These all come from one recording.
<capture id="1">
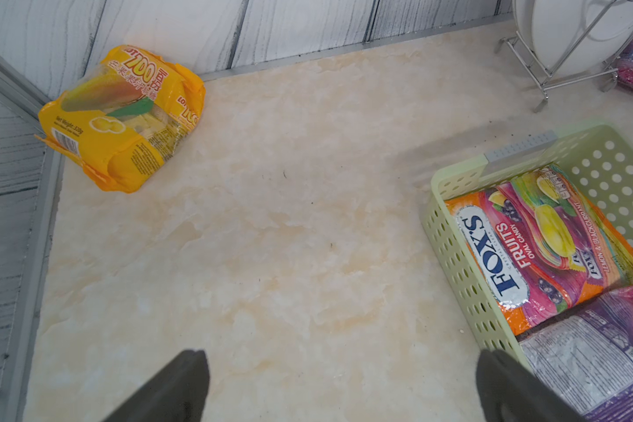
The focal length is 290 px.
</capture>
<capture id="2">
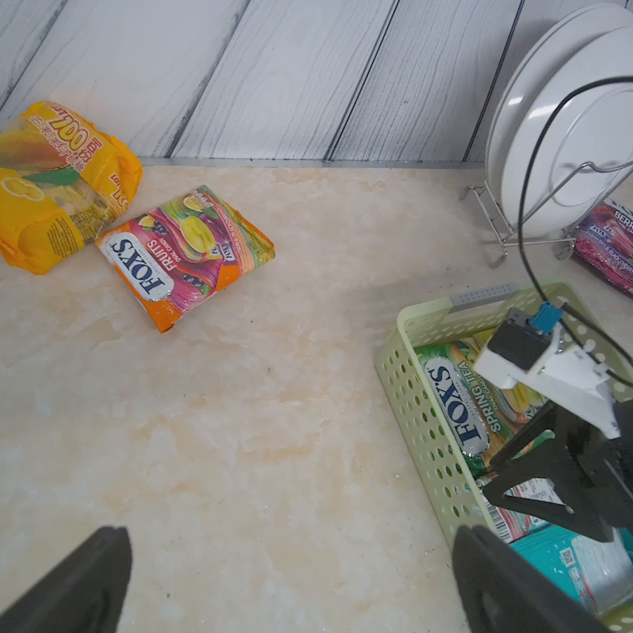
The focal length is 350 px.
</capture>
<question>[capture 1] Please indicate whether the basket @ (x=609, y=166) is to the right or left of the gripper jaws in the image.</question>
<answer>right</answer>
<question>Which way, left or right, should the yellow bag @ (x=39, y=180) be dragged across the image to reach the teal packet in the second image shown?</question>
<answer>right</answer>
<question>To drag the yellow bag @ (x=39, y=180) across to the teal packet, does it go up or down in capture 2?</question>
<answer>down</answer>
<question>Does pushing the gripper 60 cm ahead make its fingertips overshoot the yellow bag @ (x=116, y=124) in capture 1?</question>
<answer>yes</answer>
